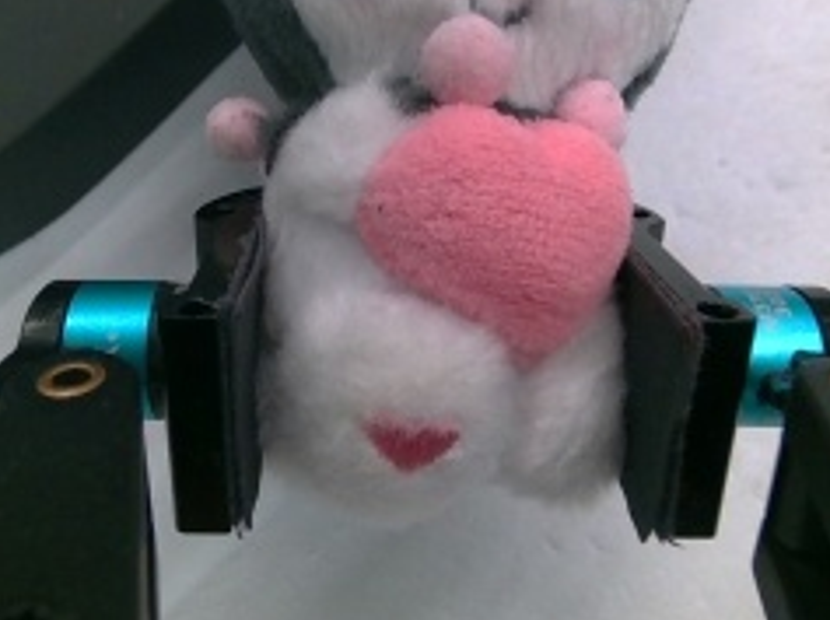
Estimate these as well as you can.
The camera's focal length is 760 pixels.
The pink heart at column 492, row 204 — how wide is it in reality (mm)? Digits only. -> 22
